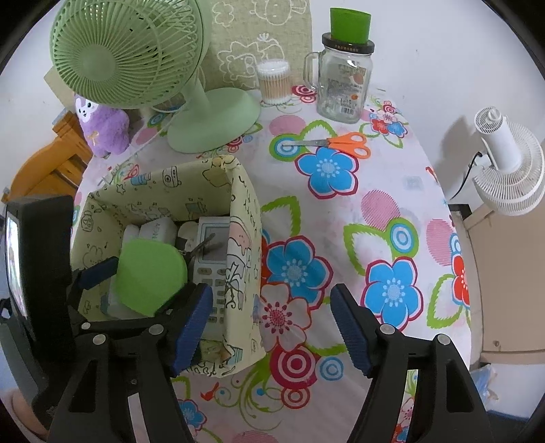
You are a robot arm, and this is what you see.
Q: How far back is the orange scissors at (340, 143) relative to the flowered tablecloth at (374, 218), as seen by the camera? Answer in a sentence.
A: It's 4.6 cm farther away.
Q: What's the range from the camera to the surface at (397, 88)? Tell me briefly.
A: Approximately 32.9 cm.
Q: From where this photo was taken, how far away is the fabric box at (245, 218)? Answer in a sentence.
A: It's roughly 15.1 cm from the lens.
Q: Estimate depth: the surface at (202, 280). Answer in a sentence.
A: That's 18.3 cm.
